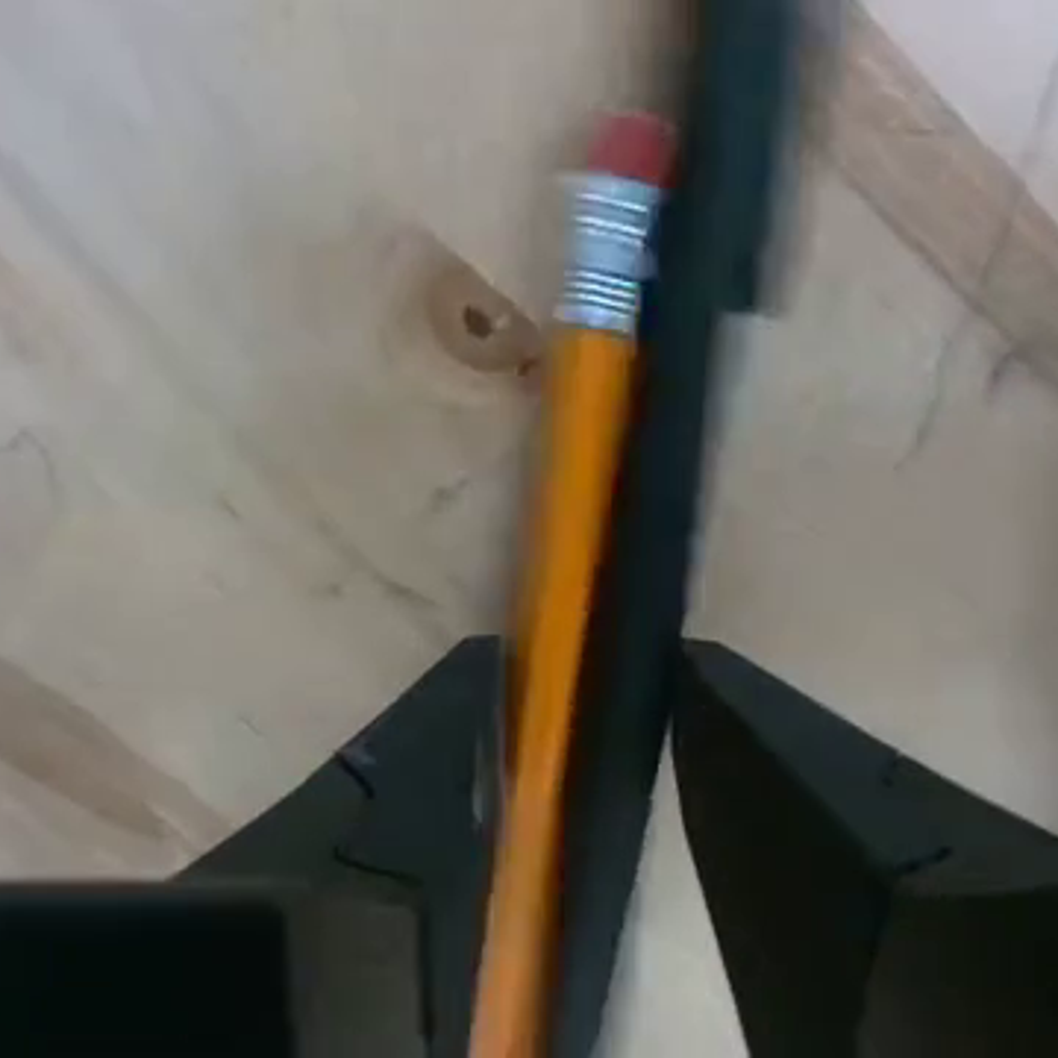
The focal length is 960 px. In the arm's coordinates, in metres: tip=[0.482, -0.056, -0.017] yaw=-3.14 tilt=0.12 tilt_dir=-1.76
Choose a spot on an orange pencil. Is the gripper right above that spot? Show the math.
Orange pencil: at (562, 545)
Spot straight below the gripper: (607, 691)
Offset right in the picture ~ -0.006 m
Offset up in the picture ~ 0.020 m
Picture right, in the arm's axes = (cos(yaw), sin(yaw)) = (cos(-3.14), sin(-3.14)) = (-1.000, -0.002)
Picture up, in the arm's axes = (-sin(yaw), cos(yaw)) = (0.002, -1.000)
Move = offset right * picture right + offset up * picture up = -0.006 * (-1.000, -0.002) + 0.020 * (0.002, -1.000) = (0.006, -0.020) m
Target = tip + move = (0.482, -0.056) + (0.006, -0.020) = (0.488, -0.076) m
Distance to move = sqrt(0.006**2 + (-0.020)**2) = 0.021 m
Lined up (within 0.02 m)? 0.021 >= 0.02, so no
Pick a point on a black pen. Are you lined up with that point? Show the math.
Black pen: at (680, 442)
Spot straight below the gripper: (607, 691)
Offset right in the picture ~ 0.006 m
Offset up in the picture ~ 0.030 m
Picture right, in the arm's axes = (cos(yaw), sin(yaw)) = (cos(-3.14), sin(-3.14)) = (-1.000, -0.002)
Picture up, in the arm's axes = (-sin(yaw), cos(yaw)) = (0.002, -1.000)
Move = offset right * picture right + offset up * picture up = 0.006 * (-1.000, -0.002) + 0.030 * (0.002, -1.000) = (-0.006, -0.030) m
Target = tip + move = (0.482, -0.056) + (-0.006, -0.030) = (0.476, -0.086) m
Distance to move = sqrt((-0.006)**2 + (-0.030)**2) = 0.031 m
Lined up (within 0.02 m)? 0.031 >= 0.02, so no
